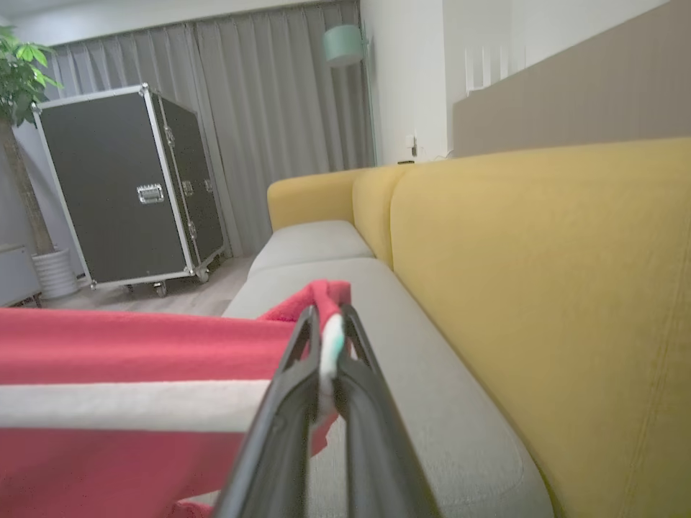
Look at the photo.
[INFO] proximity winner pixel (591, 298) vs pixel (41, 278): Pixel (591, 298)
[INFO] pixel (285, 112) observed depth: 3.12 meters
[INFO] est. distance pixel (145, 188) to pixel (41, 278): 1.19 meters
[INFO] which nearer pixel (656, 427) vs pixel (90, 62): Pixel (656, 427)
[INFO] pixel (145, 188)-pixel (630, 124) closer to camera: Pixel (630, 124)
